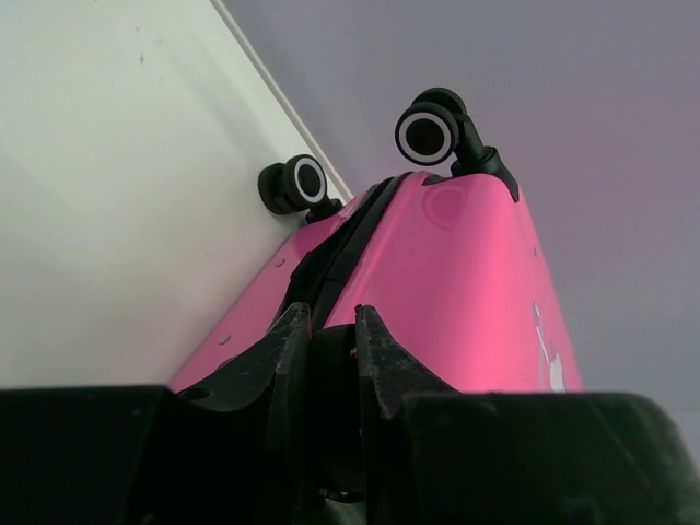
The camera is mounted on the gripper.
viewer distance to the point at column 384, row 73 (cm) = 46.4
the black caster wheel @ column 328, row 366 depth value (cm) = 11.9
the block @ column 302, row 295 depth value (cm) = not found
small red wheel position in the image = no small red wheel visible
